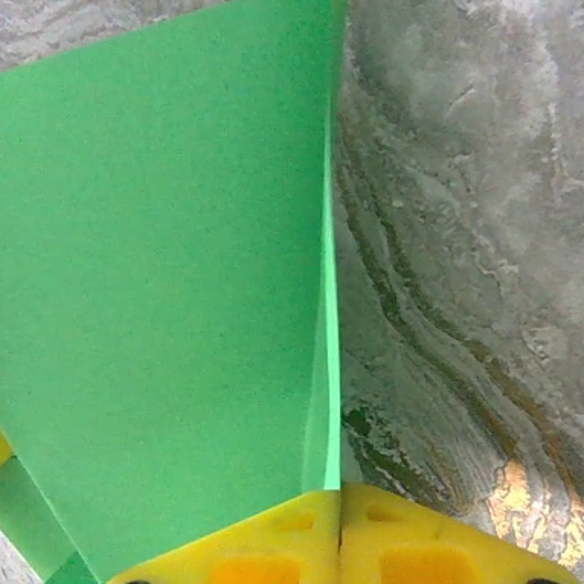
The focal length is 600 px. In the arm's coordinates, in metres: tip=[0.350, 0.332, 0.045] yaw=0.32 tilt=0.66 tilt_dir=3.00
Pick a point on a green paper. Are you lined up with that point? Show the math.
Green paper: pixel (104, 215)
Spot straight below the gripper: (414, 459)
Error right in the picture ≈ -0.041 m
Error up in the picture ≈ 0.047 m
Picture right, in the arm's axes = (cos(yaw), sin(yaw)) = (cos(0.32), sin(0.32)) = (0.949, 0.315)
Picture up, in the arm's axes = (-sin(yaw), cos(yaw)) = (-0.315, 0.949)
Move = error right × picture right + error up × picture up = -0.041 × (0.949, 0.315) + 0.047 × (-0.315, 0.949) = (-0.054, 0.032) m
Target = tip + move = (0.350, 0.332) + (-0.054, 0.032) = (0.296, 0.364) m
Distance to move = √((-0.054)² + 0.032²) = 0.063 m
Lined up (within 0.02 m)? 0.063 ≥ 0.02, so no
